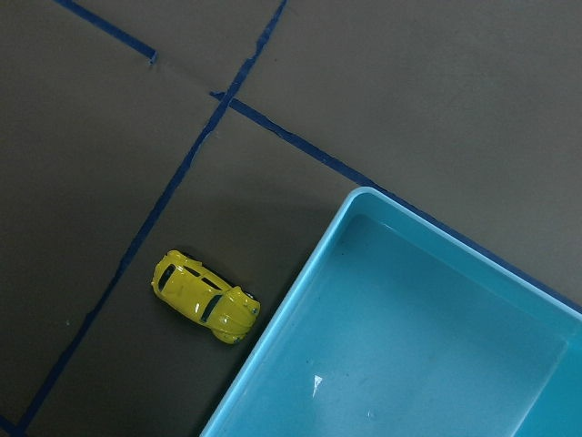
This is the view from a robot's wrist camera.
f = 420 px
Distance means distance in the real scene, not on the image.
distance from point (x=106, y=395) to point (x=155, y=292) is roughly 10.2cm
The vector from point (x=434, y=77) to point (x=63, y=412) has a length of 44.1cm.
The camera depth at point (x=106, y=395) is 37.4cm.
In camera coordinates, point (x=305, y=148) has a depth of 36.4cm.
